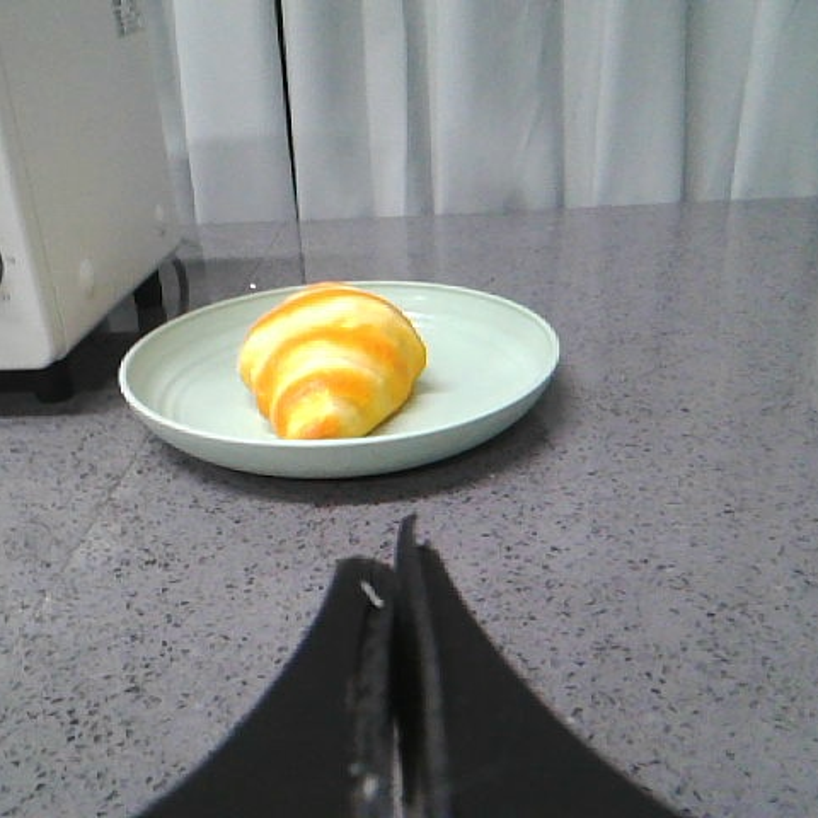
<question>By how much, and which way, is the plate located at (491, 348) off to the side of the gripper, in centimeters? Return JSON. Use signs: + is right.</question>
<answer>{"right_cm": 5.3}</answer>
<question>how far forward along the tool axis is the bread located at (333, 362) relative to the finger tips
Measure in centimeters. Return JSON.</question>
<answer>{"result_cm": 22.4}</answer>
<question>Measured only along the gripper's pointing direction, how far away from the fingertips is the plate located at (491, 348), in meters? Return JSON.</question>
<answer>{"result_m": 0.303}</answer>
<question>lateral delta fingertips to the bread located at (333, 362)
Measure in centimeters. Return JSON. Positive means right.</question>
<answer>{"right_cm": -2.1}</answer>
